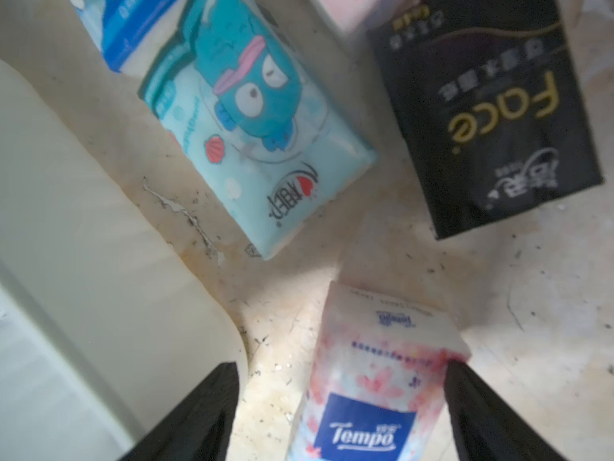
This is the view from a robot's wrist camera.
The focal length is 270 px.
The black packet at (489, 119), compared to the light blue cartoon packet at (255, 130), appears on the right side in the image.
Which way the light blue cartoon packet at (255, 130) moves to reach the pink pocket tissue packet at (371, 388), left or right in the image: right.
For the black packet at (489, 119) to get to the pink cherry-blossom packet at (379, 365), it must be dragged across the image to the left.
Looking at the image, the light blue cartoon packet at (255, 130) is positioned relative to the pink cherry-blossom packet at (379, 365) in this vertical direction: up.
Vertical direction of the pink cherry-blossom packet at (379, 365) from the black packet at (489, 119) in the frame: down
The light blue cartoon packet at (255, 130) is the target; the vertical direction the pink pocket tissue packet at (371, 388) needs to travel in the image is up.
